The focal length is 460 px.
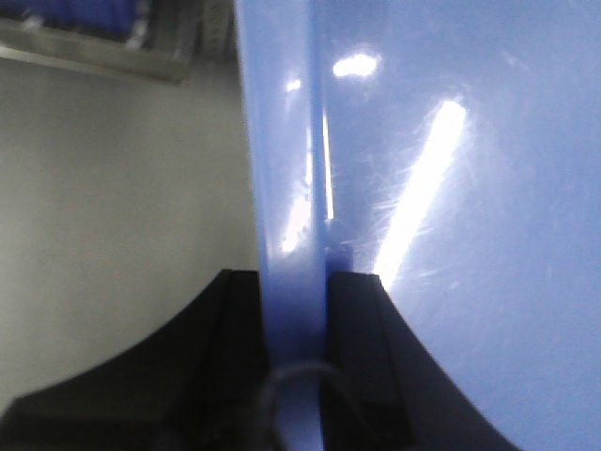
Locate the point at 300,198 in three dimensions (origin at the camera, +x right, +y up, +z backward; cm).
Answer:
(0.2, 0.1, -9.5)

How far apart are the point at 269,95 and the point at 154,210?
968 millimetres

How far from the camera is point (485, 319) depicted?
0.551ft

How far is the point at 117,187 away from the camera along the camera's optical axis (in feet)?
3.286

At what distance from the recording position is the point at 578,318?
0.566ft

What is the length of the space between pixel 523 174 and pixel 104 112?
99.4 centimetres

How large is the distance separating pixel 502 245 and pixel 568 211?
0.090 ft

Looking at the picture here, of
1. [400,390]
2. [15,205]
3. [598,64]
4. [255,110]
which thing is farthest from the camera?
[15,205]

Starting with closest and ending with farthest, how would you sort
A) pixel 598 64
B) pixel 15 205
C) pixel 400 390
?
pixel 400 390, pixel 598 64, pixel 15 205

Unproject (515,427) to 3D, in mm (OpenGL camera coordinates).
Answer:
(85, -84, -175)

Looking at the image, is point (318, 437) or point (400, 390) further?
point (318, 437)

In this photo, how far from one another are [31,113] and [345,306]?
1110 mm

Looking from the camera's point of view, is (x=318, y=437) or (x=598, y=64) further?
(x=598, y=64)

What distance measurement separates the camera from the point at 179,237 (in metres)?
1.041

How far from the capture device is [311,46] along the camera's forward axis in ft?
0.300

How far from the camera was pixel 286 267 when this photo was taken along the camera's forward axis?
9.5 centimetres

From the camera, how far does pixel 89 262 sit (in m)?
0.973

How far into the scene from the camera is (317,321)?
3.77 inches

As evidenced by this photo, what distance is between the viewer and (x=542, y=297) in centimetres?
16.8

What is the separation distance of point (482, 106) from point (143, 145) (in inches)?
37.31

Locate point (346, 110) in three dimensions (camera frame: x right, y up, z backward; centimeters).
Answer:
(1.9, 3.0, -15.1)

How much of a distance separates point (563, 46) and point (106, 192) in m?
0.970
